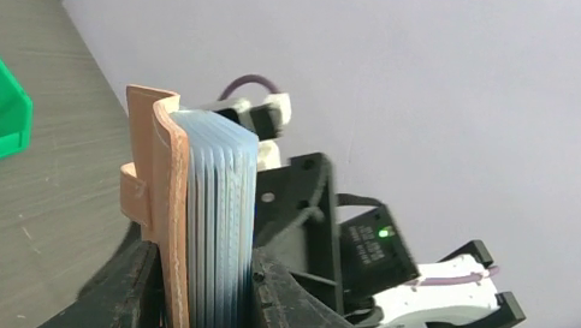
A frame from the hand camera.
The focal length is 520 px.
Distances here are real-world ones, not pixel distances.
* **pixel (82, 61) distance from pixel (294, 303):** 95 centimetres
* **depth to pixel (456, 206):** 88 centimetres
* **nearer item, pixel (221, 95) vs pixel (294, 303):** Pixel (294, 303)
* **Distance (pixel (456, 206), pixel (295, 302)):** 83 centimetres
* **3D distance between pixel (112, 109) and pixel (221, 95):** 21 centimetres
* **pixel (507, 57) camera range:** 84 centimetres
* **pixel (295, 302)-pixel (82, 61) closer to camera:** Pixel (295, 302)
